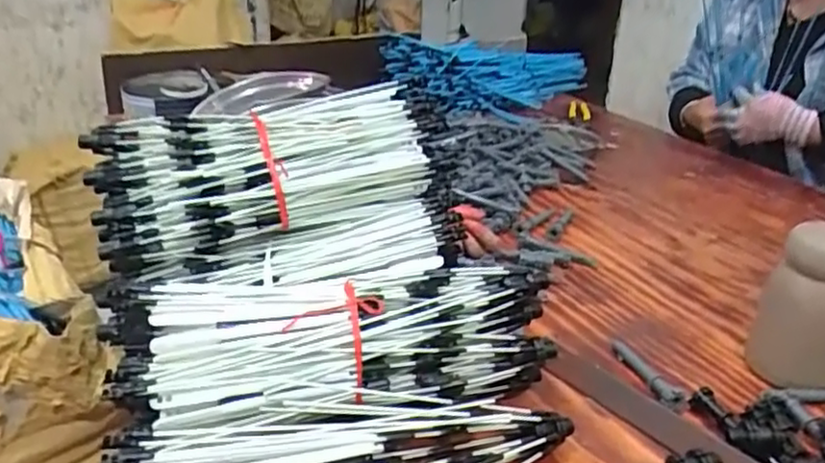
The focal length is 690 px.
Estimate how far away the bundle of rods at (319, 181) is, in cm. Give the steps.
Edges: (93, 220), (431, 174)
Real size ≈ 32.0 cm
Size in the image = sqrt((431 - 93)^2 + (220 - 174)^2) = 341 px
Distance = focal length * real size / size in the image = 690 * 32.0 / 341 = 64.8 cm
